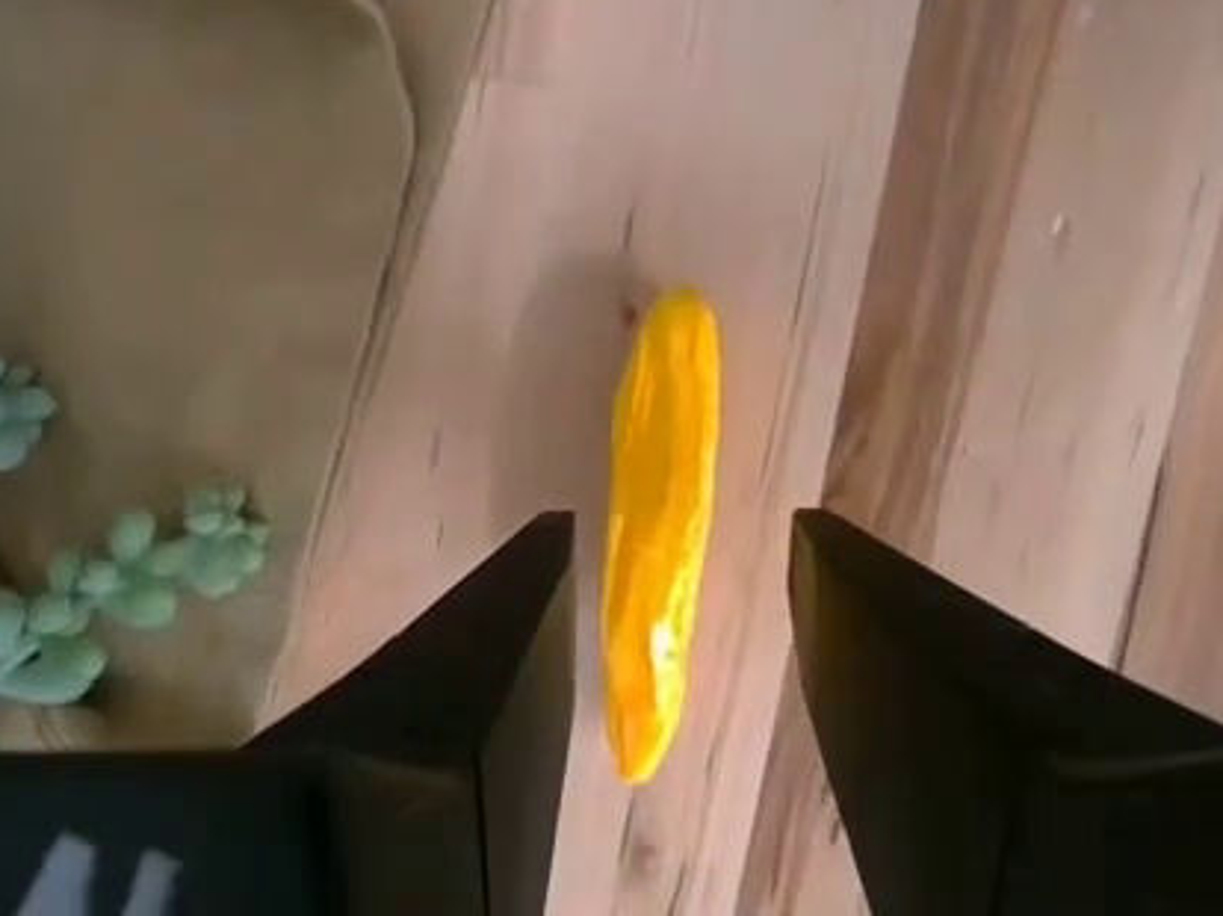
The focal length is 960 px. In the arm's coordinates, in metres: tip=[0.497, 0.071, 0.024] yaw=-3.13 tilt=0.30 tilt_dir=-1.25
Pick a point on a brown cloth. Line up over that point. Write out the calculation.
Brown cloth: at (25, 87)
Where the gripper would land: (694, 530)
Gap right in the image ≈ -0.090 m
Gap up in the image ≈ 0.057 m
Image right, in the arm's axes = (cos(yaw), sin(yaw)) = (cos(-3.13), sin(-3.13)) = (-1.000, -0.012)
Image up, in the arm's axes = (-sin(yaw), cos(yaw)) = (0.012, -1.000)
Move = gap right × image right + gap up × image up = -0.090 × (-1.000, -0.012) + 0.057 × (0.012, -1.000) = (0.091, -0.056) m
New position = tip + move = (0.497, 0.071) + (0.091, -0.056) = (0.588, 0.015) m
Length of the move = √(0.091² + (-0.056)²) = 0.107 m
Lined up before the move (within 0.02 m)? 0.107 ≥ 0.02, so no
